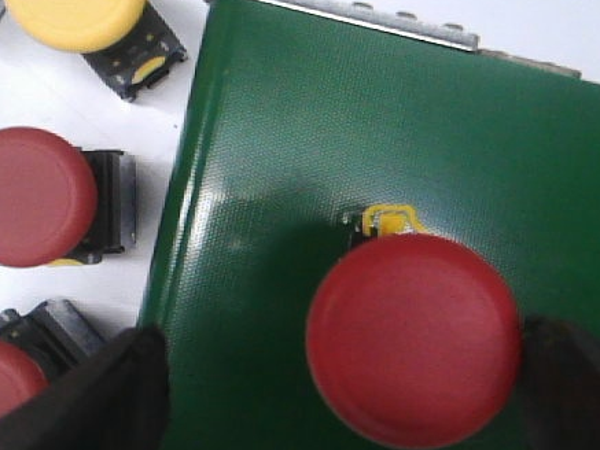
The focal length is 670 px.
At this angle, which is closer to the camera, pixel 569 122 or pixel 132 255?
pixel 569 122

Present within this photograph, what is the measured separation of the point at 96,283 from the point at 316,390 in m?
0.11

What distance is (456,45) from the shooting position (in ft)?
0.63

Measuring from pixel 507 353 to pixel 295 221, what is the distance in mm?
90

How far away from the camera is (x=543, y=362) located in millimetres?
106

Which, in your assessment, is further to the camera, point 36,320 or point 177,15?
point 177,15

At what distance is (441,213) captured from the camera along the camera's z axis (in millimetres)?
194

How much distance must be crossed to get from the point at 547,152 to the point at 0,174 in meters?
0.15

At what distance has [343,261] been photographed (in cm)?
11.9

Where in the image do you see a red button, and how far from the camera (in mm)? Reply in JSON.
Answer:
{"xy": [412, 340], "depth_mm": 115}

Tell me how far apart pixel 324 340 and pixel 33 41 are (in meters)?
0.20

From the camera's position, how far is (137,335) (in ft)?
0.37

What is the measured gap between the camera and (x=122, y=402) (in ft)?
0.33

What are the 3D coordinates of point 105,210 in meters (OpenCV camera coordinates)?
(-0.064, -0.005, 0.226)

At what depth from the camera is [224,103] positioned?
193 millimetres

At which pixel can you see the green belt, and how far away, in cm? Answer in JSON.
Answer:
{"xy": [560, 188], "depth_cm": 19.4}

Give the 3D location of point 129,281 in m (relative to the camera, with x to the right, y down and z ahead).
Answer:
(-0.065, 0.022, 0.262)

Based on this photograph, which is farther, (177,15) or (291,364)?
(177,15)

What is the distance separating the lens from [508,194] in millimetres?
194
